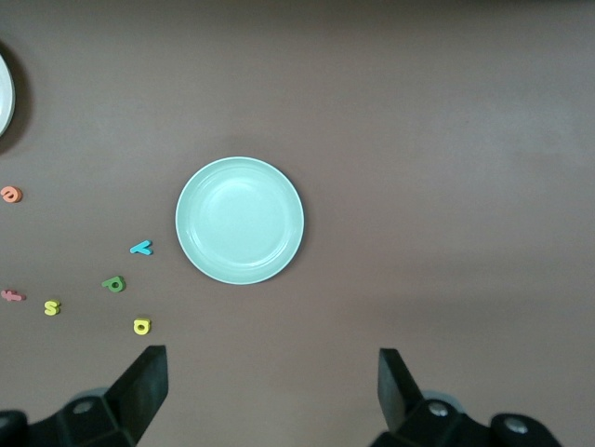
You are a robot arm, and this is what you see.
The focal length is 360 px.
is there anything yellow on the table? Yes, there are small yellow pieces on the table.
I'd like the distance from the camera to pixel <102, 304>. 59.9 cm
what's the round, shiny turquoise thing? a plate
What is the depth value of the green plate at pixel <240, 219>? 57.2 cm
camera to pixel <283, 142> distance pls 56.3 cm
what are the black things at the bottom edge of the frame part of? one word Gripper
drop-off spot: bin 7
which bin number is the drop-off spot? The drop-off spot is bin 7.
